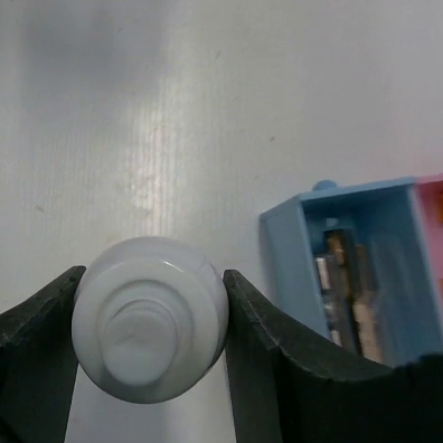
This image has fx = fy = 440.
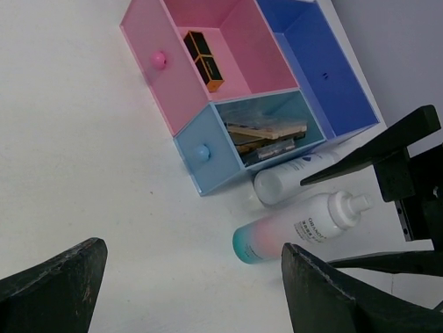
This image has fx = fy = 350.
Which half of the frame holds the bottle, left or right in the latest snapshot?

Right.

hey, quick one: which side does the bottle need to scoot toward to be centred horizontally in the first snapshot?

Right.

